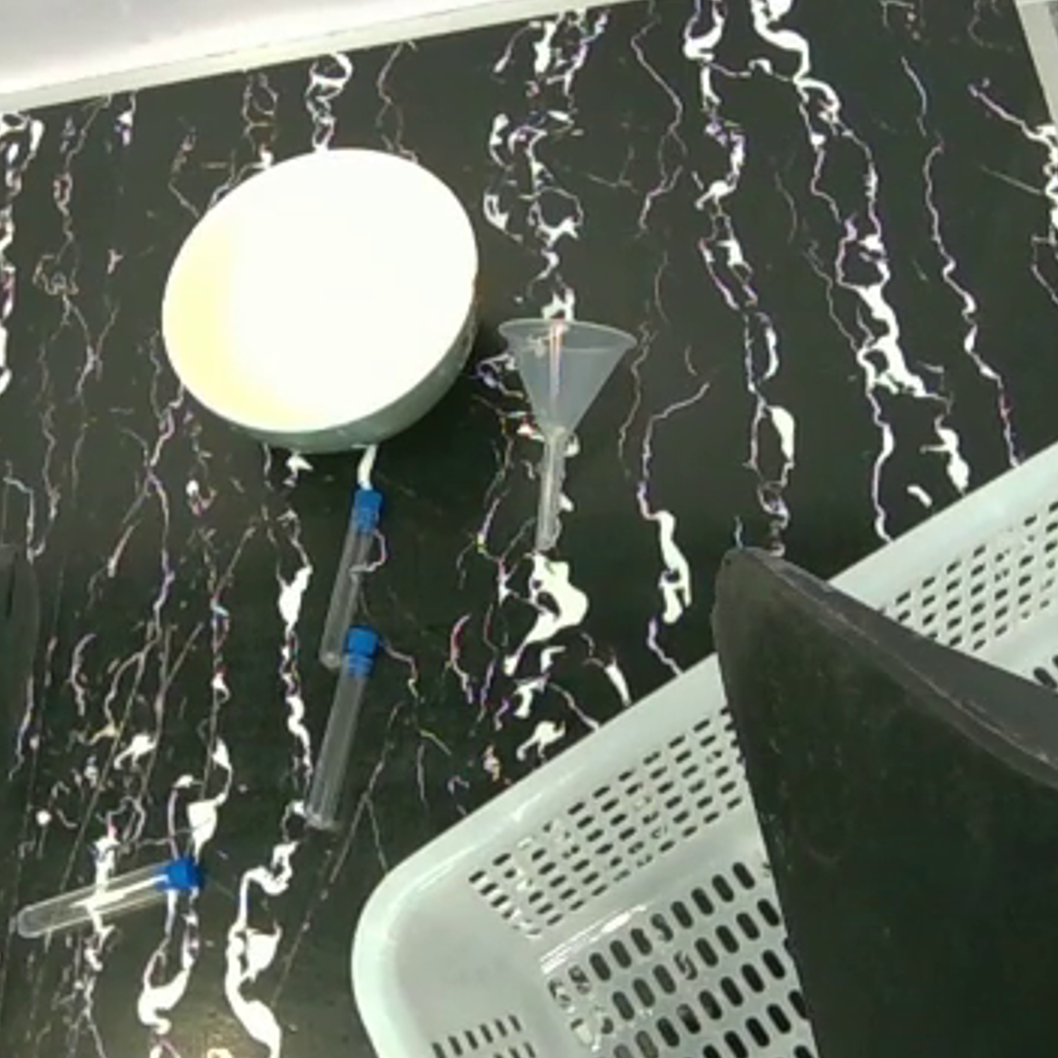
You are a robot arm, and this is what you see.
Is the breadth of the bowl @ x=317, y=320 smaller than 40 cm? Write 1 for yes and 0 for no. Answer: 1
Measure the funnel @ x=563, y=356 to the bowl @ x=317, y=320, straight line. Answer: 12.6 cm.
